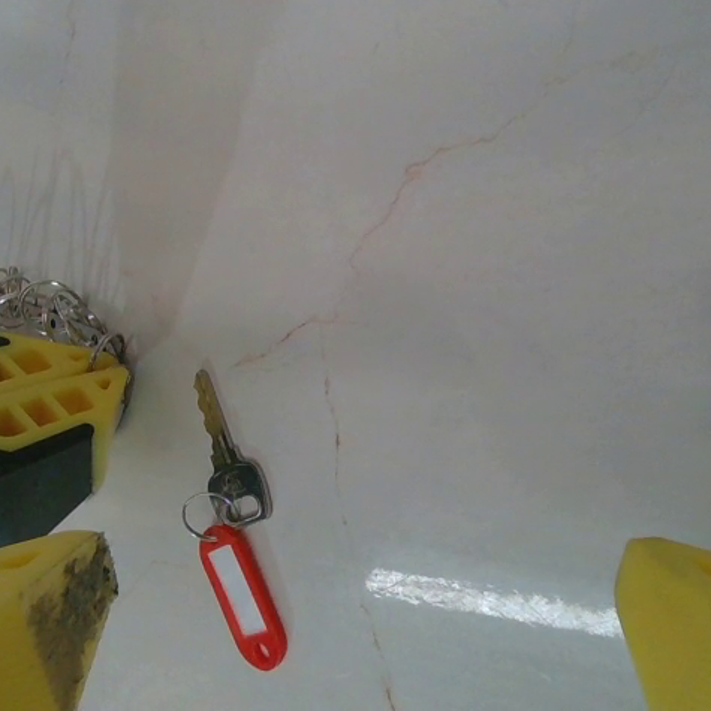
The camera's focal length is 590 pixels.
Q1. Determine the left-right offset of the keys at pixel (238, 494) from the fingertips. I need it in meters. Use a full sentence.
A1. Compared with the fingertips, the keys at pixel (238, 494) sits off to the side by 0.040 m left.

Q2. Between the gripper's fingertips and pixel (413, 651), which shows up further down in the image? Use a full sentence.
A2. Pixel (413, 651) is further down in the image.

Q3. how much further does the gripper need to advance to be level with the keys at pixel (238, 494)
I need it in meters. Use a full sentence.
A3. Looking down the gripper's axis, the fingertips are behind the keys at pixel (238, 494) by 0.078 m.

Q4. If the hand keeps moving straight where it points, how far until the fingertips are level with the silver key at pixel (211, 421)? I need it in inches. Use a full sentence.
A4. Along where the gripper points, the separation between its tips and the silver key at pixel (211, 421) is 3.7 in.

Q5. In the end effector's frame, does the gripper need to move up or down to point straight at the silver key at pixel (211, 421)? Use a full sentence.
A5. For pointing at the silver key at pixel (211, 421), the required vertical shift in the gripper's frame is down.

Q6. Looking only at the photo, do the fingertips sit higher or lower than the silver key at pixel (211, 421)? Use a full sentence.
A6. The fingertips are lower in the photo.

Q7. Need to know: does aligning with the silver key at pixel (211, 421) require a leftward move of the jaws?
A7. Yes.

